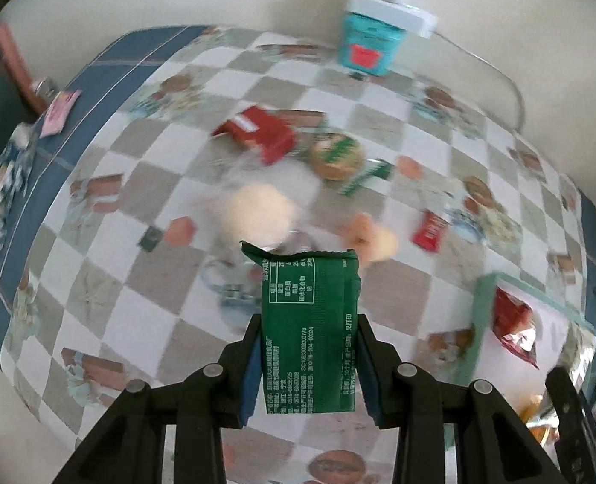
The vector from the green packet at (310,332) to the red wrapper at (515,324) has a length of 19.9 cm.
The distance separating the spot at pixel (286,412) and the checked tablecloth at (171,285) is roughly 15.8 cm.
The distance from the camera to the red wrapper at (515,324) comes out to 16.1 cm.
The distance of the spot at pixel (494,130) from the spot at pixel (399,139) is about 20.8 cm.
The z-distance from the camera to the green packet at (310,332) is 9.8 cm.
